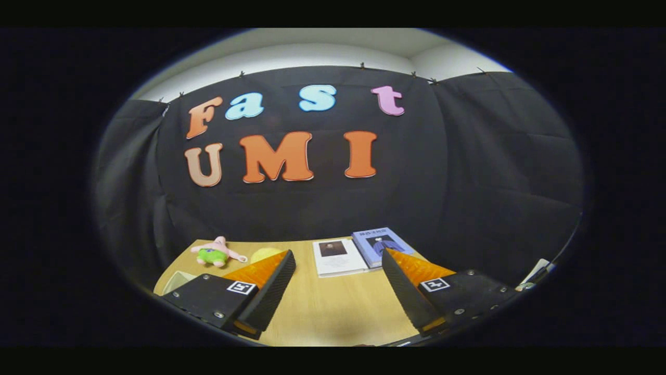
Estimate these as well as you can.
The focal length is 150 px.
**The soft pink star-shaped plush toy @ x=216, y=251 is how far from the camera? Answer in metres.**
~0.43 metres

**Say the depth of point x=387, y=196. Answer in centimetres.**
~76 centimetres

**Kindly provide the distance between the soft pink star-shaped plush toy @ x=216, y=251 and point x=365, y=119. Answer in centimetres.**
~95 centimetres

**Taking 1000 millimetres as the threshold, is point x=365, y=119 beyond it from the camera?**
no

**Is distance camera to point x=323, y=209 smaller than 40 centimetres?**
no

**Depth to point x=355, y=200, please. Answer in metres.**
~0.74 metres

